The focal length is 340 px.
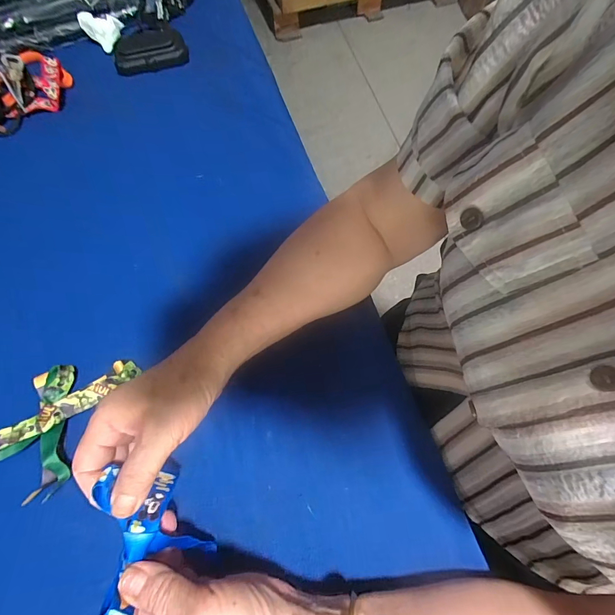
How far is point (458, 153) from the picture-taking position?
231 mm

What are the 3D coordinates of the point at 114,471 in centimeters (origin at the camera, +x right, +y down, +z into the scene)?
(-13.9, 11.8, 24.7)

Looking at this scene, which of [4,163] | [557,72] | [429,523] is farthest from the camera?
[4,163]

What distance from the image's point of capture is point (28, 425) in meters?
0.315

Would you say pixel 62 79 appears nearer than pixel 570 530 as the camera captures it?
No

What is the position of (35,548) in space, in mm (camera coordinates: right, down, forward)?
(-242, 214, 306)

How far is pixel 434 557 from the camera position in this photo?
285 millimetres

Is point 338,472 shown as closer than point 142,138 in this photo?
Yes

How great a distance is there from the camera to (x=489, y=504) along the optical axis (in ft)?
1.003

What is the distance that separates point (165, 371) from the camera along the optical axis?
257 mm

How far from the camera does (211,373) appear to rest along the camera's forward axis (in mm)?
271

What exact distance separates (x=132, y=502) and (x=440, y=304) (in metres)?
0.333

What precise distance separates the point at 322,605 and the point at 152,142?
1.825ft

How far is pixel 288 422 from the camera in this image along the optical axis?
339 millimetres

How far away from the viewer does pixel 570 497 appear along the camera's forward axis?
16.8 cm

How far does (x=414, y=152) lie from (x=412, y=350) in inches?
7.91

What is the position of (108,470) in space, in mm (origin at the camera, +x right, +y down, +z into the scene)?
(-140, 115, 244)

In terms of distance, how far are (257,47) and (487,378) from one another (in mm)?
613

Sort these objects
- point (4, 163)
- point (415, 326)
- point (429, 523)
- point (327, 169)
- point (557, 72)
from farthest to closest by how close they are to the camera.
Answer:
point (327, 169), point (4, 163), point (415, 326), point (429, 523), point (557, 72)

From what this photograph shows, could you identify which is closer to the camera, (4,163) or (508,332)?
(508,332)

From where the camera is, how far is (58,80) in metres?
0.494

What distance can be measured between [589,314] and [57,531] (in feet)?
1.433

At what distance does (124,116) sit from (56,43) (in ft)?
0.700
